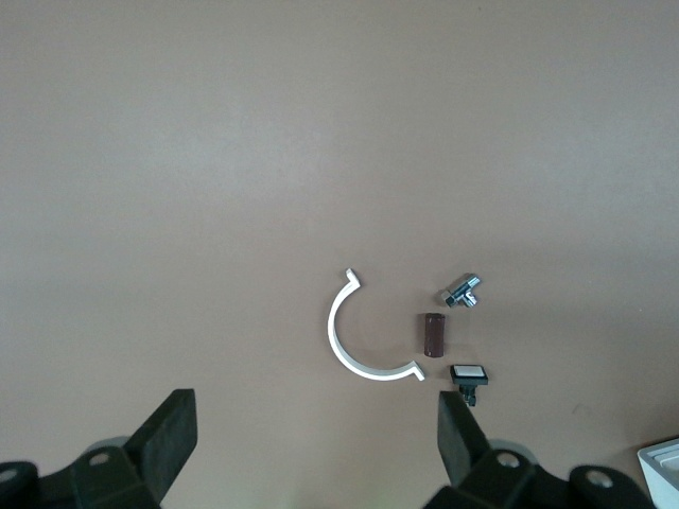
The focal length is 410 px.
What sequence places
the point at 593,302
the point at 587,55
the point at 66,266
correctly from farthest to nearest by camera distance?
the point at 66,266
the point at 593,302
the point at 587,55

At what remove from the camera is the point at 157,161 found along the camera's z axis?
62.2cm

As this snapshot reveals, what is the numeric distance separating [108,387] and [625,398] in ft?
2.722

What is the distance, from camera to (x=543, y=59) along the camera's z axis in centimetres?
55.9

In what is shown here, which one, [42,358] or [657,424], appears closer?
[657,424]

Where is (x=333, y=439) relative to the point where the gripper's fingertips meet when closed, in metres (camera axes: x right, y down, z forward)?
(-0.005, 0.233, 0.506)

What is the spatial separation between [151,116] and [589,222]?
663 millimetres

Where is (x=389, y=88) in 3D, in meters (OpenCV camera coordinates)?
(0.067, -0.242, 0.581)

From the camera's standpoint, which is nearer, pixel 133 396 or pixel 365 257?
pixel 365 257

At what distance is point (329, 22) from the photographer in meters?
0.573

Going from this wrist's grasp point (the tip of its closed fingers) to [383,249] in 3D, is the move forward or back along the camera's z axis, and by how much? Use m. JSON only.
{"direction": "forward", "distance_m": 0.452}

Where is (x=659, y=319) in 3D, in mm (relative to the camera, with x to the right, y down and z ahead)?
(466, 89, 601)

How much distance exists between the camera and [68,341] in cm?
68.1

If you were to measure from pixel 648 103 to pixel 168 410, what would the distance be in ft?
2.262

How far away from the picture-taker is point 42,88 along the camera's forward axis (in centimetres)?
61.8

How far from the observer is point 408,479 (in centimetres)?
67.1

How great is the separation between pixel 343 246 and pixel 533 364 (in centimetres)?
34.2

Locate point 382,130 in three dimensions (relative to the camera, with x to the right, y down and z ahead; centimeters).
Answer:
(5.7, -18.4, 59.0)

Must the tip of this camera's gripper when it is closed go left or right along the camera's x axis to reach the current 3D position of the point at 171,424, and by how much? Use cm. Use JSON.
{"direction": "left", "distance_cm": 4.4}

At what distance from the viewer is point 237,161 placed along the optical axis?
61.3cm

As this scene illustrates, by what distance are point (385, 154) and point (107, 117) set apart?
42.3cm

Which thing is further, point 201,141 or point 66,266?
point 66,266

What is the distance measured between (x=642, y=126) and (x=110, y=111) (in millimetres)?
767

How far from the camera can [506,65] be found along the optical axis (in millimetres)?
564

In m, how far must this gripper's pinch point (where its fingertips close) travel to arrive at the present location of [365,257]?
0.463

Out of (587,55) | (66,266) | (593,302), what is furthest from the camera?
(66,266)

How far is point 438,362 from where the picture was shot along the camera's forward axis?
63.7 centimetres
